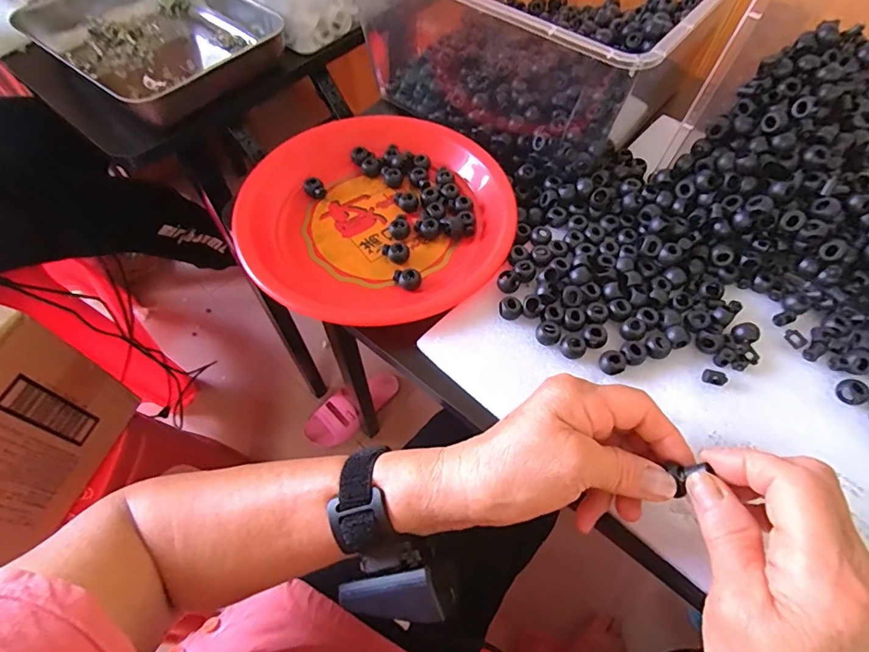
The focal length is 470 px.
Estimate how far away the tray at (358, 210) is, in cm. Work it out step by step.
Edge pixels: (230, 219), (517, 219)
Physical span ≈ 24.5 cm
Apparent span = 517 - 230 = 287 px
Depth = focal length × physical span / apparent span = 470 × 24.5 / 287 = 40.1 cm
